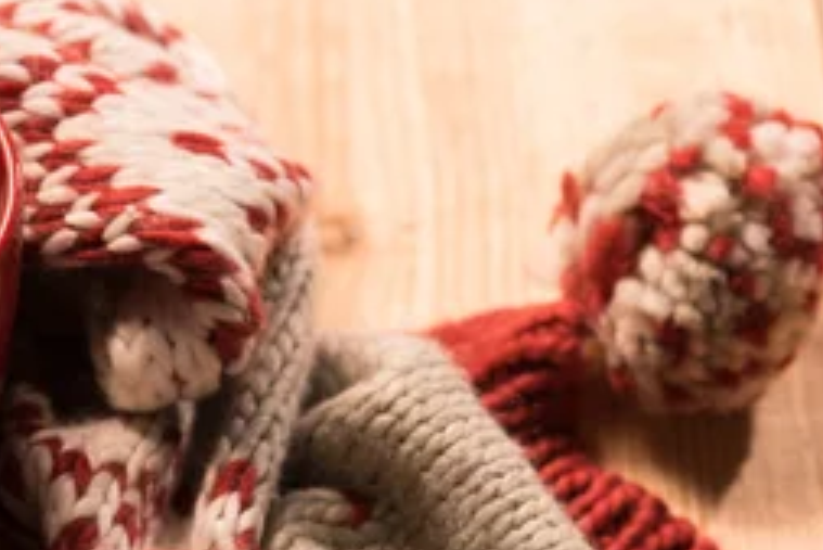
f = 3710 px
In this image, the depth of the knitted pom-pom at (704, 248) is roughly 83.3 centimetres.
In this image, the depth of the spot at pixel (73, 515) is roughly 76.5 centimetres.
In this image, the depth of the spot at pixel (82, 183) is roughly 77.5 centimetres.
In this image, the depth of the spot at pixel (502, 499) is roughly 81.0 centimetres.
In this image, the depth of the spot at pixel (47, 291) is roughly 79.5 centimetres.
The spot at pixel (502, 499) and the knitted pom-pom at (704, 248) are 7.5 centimetres apart.
